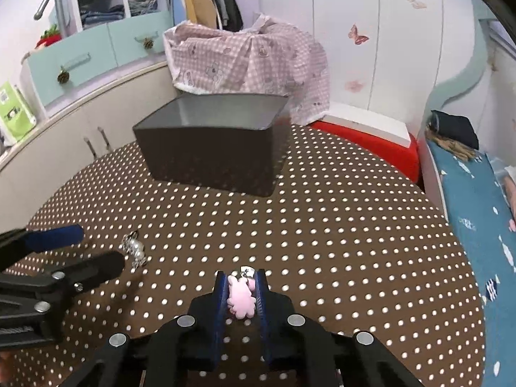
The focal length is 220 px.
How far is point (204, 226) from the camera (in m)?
0.19
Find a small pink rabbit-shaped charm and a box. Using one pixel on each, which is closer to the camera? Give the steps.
Small pink rabbit-shaped charm: at (240, 302), depth: about 12.1 cm
Box: at (224, 142), depth: about 17.2 cm
Comparison: 12.1 < 17.2
Answer: small pink rabbit-shaped charm
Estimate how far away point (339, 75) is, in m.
1.05
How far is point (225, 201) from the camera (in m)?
0.21
